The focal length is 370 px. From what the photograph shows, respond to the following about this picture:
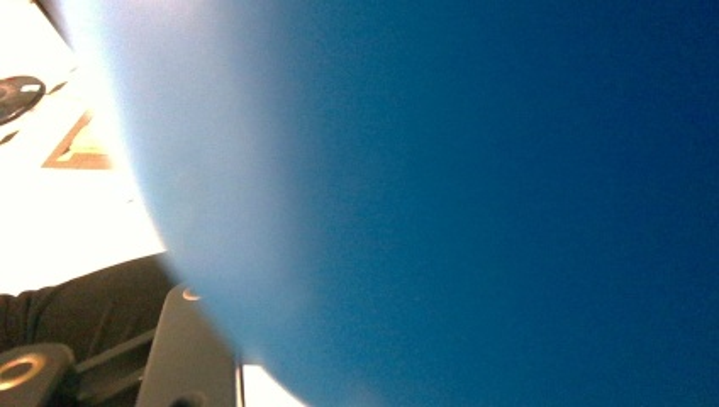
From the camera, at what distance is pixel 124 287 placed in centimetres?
37.6

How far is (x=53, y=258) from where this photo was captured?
1063mm

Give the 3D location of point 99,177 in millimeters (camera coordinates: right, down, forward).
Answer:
(-899, -95, 1269)

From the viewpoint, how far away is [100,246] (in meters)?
1.087

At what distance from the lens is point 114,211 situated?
1.170m

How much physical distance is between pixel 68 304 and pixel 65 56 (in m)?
1.920

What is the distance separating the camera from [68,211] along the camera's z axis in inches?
46.36

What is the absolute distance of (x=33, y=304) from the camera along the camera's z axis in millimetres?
365

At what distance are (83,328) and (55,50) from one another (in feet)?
6.582

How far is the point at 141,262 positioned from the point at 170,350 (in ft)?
1.276

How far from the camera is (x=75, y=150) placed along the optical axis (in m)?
1.356

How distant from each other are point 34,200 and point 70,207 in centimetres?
13.9

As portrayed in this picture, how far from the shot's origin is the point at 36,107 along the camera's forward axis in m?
1.539

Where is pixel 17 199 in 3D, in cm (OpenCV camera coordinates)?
(-113.5, -1.8, 121.9)

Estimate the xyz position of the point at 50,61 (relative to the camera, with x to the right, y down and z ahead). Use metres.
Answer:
(-1.438, -0.666, 1.706)

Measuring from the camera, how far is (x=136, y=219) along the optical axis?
1.146 m
